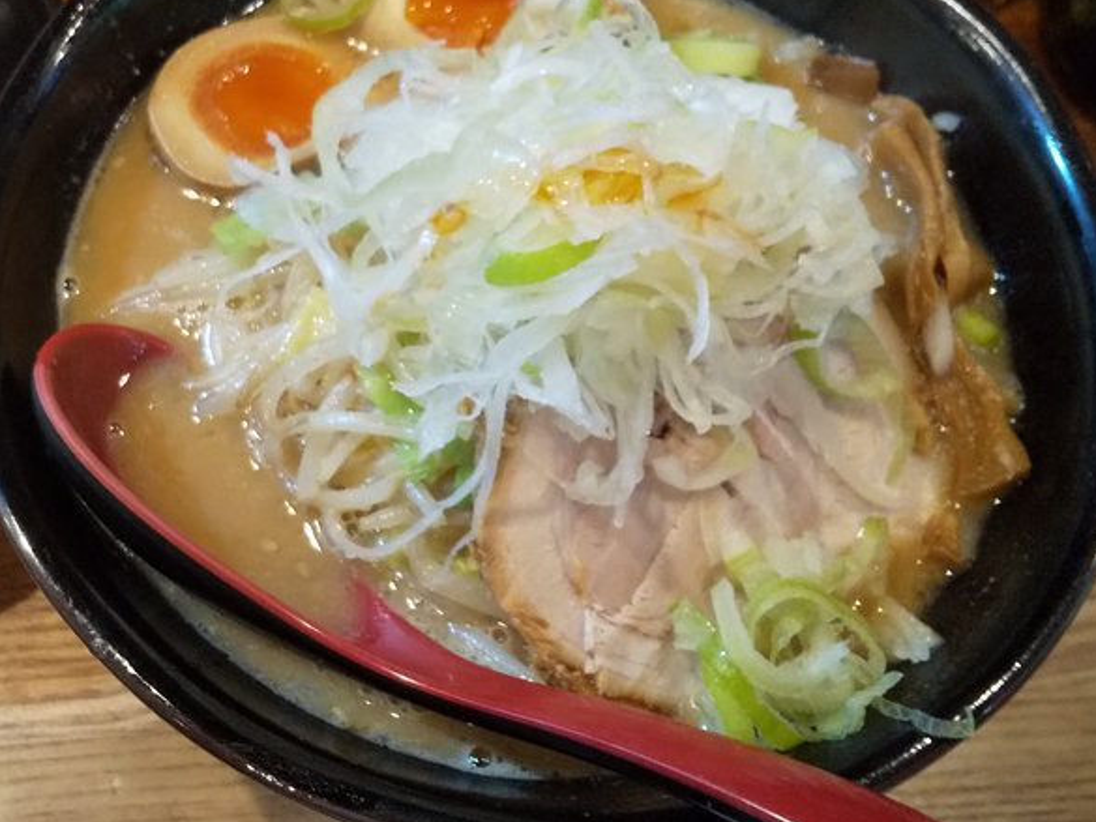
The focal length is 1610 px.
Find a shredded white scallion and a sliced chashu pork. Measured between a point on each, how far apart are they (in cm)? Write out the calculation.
Shredded white scallion: pixel (514, 261), depth ~ 27.8 cm
Sliced chashu pork: pixel (677, 536), depth ~ 28.7 cm
Difference across the image ~ 5.7 cm
Depth difference = 28.7 - 27.8 = 0.9 cm
Straight-line distance = sqrt(difference across the image**2 + depth difference**2) = sqrt(5.7**2 + 0.9**2) = 5.8 cm
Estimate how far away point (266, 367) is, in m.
0.311
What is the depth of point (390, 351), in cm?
29.4
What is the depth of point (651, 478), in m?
0.291
